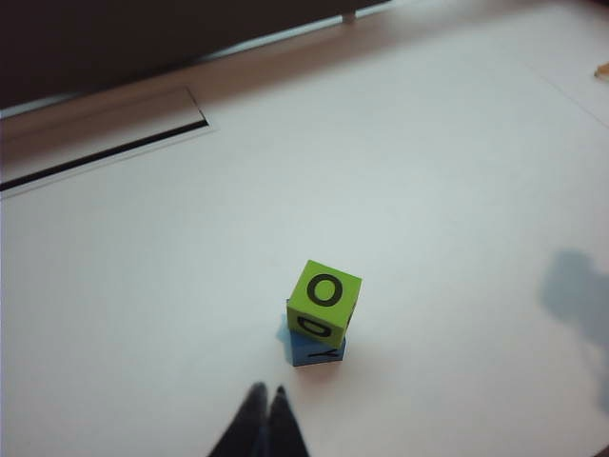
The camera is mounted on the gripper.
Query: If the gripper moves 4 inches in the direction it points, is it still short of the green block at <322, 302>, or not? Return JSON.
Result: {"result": true}
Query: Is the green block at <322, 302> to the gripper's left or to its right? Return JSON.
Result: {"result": "right"}
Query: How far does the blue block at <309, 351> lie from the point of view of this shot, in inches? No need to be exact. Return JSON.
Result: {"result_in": 16}
